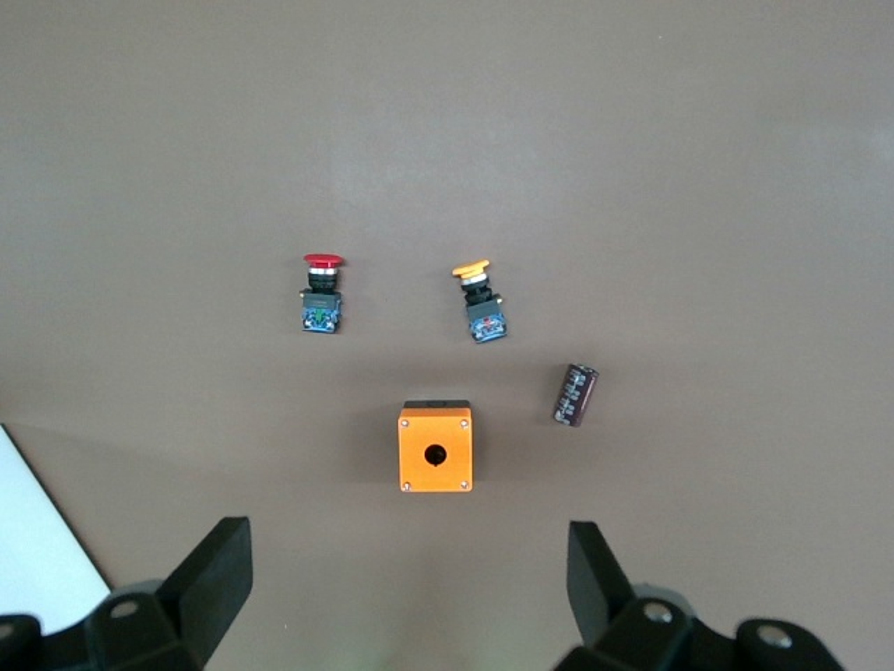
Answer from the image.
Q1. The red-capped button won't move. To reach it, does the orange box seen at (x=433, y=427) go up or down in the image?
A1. up

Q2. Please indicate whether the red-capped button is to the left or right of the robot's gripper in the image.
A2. left

